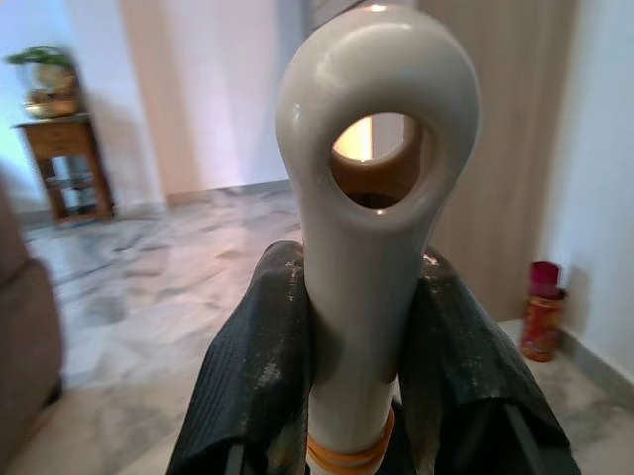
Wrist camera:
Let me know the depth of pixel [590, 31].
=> 101 centimetres
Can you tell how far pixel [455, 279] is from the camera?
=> 8 centimetres
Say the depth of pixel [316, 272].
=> 7 centimetres
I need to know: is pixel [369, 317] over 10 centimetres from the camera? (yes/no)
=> No
